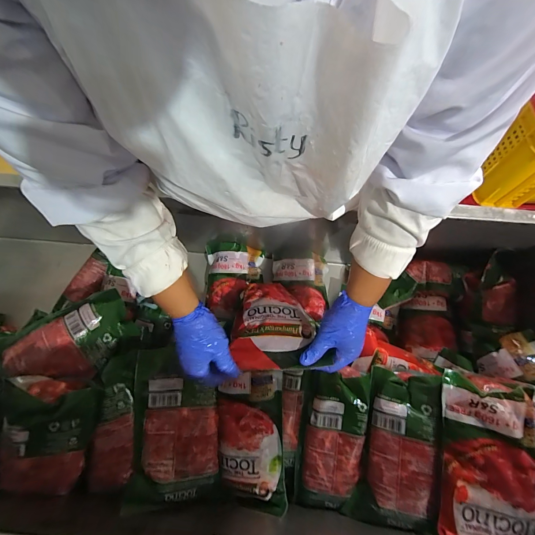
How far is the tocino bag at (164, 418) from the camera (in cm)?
44.8
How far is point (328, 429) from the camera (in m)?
0.435
